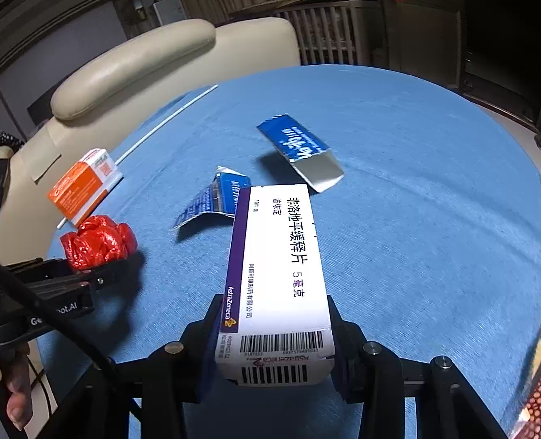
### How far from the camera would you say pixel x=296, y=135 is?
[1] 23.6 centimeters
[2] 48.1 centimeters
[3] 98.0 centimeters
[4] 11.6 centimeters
1

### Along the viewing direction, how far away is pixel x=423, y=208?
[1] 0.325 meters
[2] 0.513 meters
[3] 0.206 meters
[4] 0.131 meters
3

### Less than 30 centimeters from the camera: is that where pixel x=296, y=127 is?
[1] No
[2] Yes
2

